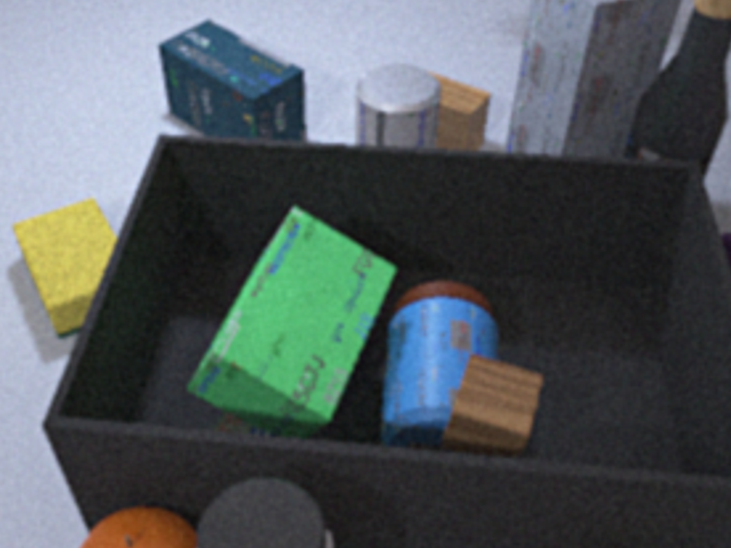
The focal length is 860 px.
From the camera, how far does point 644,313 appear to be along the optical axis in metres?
0.668

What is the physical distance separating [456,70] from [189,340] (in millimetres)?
441

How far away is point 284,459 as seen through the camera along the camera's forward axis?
443mm

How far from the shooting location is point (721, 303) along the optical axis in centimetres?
52.8

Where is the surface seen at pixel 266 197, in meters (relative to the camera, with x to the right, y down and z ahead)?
(-0.077, -0.058, 0.651)

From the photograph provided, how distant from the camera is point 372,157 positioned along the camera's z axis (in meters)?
0.618

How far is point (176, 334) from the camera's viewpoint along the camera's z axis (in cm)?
64.1

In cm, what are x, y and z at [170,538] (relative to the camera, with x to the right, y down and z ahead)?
(-10.6, 14.4, 45.6)

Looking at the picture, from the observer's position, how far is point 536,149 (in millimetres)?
697

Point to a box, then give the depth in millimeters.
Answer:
[231, 86], 745 millimeters

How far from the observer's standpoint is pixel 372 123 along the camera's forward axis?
2.179 ft

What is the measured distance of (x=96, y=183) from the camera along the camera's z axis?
30.30 inches

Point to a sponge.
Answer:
(67,260)

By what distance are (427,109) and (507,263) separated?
13.4 centimetres

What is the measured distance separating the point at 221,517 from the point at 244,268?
1.076 ft
